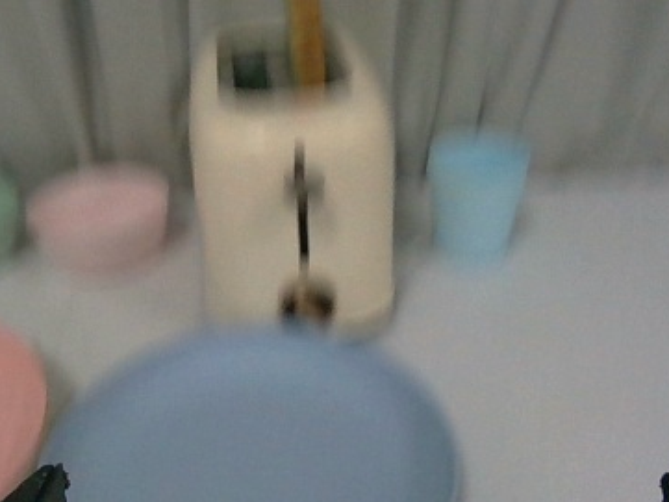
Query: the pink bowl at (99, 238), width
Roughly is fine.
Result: 116 millimetres.
